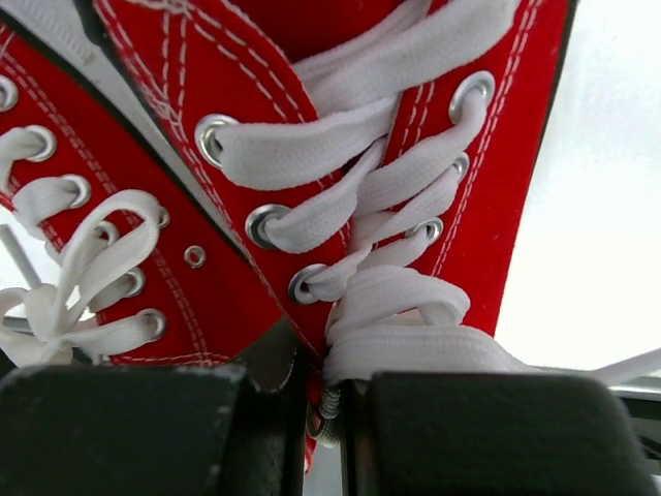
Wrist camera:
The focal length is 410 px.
**From where the camera stands, is the point at 611,328 or the point at 637,441 closer?**
the point at 637,441

**ok so the point at 595,340 and the point at 618,184, which one is further away from the camera in this shot**
the point at 595,340

**The point at 551,140 — depth?**
approx. 4.9in

**the depth at the point at 197,115?**
approx. 2.6in

**Under 5in from the camera, the point at 634,360? Reply YES or NO.**
NO

**I want to know how far the point at 595,340 is from the point at 551,140.**
approx. 4.3in

